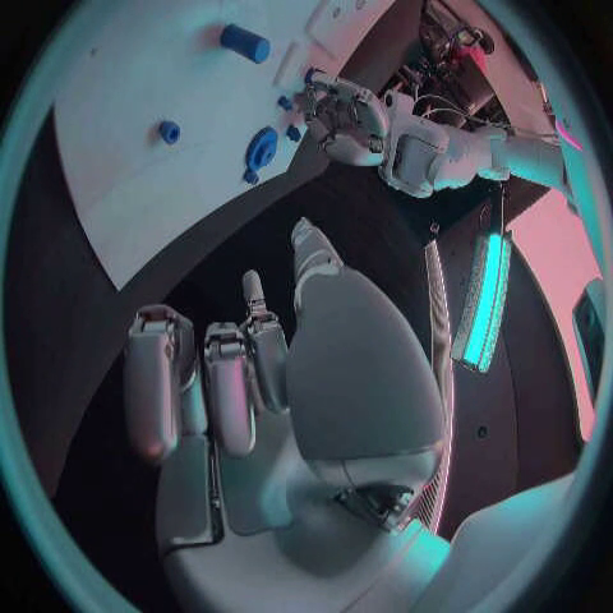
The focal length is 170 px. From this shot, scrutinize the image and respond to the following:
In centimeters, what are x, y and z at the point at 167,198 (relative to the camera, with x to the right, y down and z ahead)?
(-14.5, -9.3, 13.8)

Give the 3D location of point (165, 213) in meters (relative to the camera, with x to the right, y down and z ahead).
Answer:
(-0.156, -0.085, 0.149)

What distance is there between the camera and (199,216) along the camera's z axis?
0.214 m

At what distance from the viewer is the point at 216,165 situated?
173 millimetres

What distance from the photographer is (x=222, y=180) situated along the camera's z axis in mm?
206

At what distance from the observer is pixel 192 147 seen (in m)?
0.122

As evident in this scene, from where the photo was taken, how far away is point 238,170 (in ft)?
0.720

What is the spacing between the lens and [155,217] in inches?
5.39

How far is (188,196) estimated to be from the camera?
166 mm

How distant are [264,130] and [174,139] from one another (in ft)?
0.517

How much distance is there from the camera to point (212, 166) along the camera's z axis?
0.554 ft

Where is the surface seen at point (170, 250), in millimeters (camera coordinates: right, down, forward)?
(-194, -66, 205)

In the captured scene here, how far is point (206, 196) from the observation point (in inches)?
7.77

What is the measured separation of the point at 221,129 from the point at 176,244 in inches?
5.84
